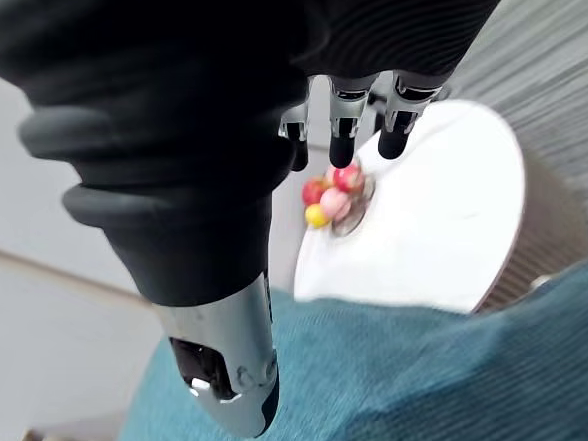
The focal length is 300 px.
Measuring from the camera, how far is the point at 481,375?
113mm

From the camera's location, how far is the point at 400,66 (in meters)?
0.08

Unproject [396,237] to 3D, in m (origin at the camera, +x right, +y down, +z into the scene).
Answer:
(0.183, 0.030, 0.536)

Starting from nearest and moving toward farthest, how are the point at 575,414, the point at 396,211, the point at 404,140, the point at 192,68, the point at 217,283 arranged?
the point at 192,68
the point at 217,283
the point at 575,414
the point at 404,140
the point at 396,211

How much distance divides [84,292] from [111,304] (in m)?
0.06

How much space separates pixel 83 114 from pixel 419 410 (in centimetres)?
14.0

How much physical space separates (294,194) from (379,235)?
13.05 inches

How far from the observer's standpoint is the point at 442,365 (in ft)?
0.41

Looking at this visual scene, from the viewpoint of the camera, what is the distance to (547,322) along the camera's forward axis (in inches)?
4.51

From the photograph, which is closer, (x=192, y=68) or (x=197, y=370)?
(x=192, y=68)

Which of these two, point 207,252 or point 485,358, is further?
point 485,358

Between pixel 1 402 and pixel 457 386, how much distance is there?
0.81m

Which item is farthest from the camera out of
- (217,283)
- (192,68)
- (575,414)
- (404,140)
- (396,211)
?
(396,211)

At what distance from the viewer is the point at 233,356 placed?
7.2 cm

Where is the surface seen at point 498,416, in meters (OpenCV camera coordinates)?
(0.070, 0.067, 0.101)

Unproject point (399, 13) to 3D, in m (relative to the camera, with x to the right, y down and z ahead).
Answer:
(0.021, -0.042, 0.062)

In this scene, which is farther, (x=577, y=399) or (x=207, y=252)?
(x=577, y=399)

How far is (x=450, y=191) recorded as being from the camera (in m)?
0.47

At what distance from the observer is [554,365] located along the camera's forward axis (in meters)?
0.10

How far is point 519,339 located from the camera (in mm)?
115

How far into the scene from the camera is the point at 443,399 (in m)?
0.12

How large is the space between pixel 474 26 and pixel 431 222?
17.42 inches

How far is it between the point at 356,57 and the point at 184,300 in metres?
0.07
